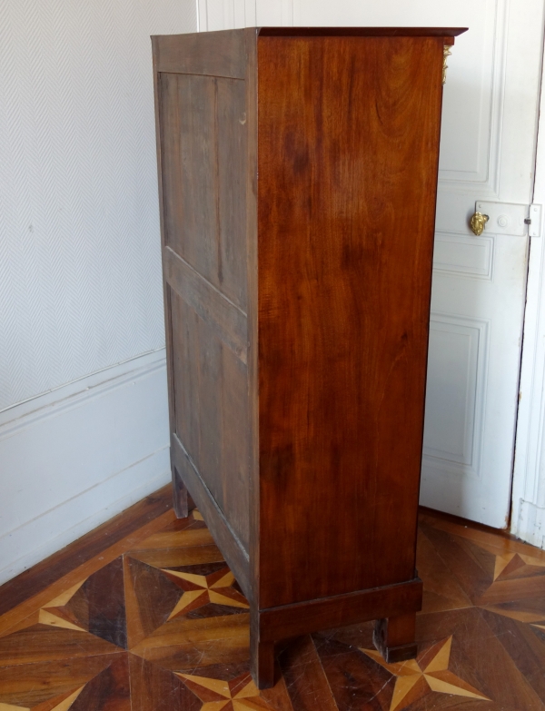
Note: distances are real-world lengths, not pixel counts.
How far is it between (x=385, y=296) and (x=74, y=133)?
119 centimetres

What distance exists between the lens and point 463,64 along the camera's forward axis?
2.24m

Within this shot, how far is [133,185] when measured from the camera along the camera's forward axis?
2.52 m

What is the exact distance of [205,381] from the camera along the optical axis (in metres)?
2.10

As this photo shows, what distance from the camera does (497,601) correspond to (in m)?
2.20

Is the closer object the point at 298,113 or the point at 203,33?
the point at 298,113

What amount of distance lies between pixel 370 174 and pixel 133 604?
4.56 ft

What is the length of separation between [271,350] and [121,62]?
1.29 m

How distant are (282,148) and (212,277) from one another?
0.51 metres

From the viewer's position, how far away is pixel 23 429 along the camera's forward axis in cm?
231

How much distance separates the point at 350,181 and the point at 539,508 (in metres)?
1.41

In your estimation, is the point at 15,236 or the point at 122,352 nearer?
the point at 15,236

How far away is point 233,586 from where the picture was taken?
2.28 m

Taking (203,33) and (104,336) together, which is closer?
(203,33)

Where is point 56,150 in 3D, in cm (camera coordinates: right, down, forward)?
(-64, -61, 227)

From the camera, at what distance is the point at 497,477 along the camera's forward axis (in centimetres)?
250

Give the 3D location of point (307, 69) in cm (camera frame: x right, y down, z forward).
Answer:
(7, -54, 145)

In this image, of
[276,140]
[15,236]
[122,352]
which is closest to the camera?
[276,140]

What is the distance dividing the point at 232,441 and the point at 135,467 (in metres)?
0.94

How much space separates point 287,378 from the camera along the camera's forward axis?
1.64 metres

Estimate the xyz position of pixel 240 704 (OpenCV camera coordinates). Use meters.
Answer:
(-0.08, 0.83, 1.83)

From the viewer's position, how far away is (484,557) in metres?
2.42

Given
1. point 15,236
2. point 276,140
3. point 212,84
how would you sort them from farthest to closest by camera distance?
point 15,236
point 212,84
point 276,140
